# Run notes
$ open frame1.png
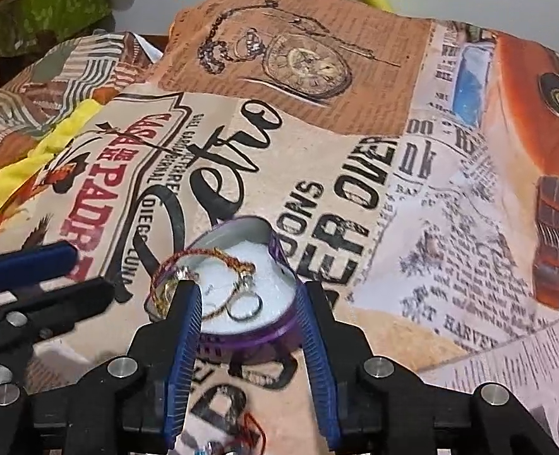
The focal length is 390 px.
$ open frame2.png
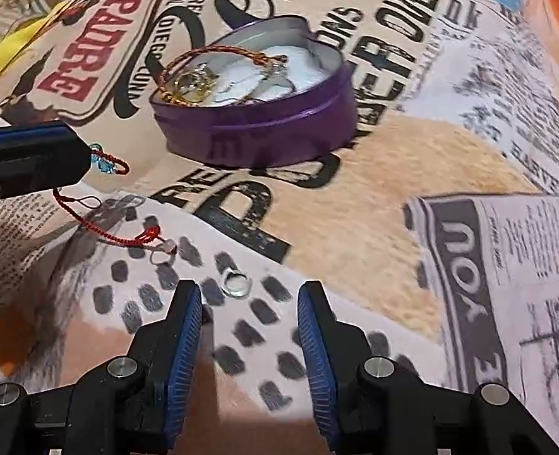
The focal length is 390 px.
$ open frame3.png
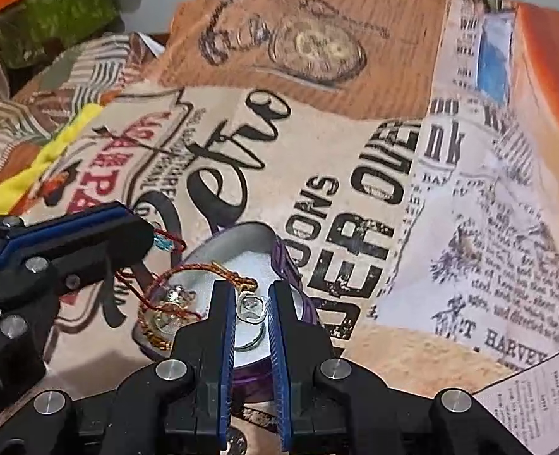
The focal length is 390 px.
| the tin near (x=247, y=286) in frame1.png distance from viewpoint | 24.3 cm |
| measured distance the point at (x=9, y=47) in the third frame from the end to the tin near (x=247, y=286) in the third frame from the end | 170.1 cm |
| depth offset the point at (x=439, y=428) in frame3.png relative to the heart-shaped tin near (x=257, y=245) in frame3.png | -16.0 cm |
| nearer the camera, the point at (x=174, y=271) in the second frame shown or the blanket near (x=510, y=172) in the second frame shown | the point at (x=174, y=271) in the second frame shown |
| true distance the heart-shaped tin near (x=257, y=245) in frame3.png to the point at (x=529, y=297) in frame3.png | 17.6 cm |
